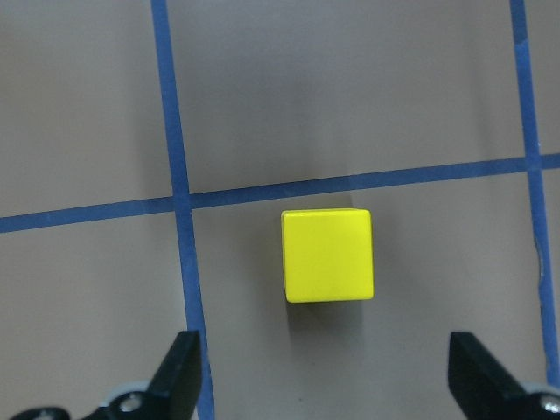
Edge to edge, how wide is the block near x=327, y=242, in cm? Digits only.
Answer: 5.0
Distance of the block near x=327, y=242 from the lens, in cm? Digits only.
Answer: 22.9
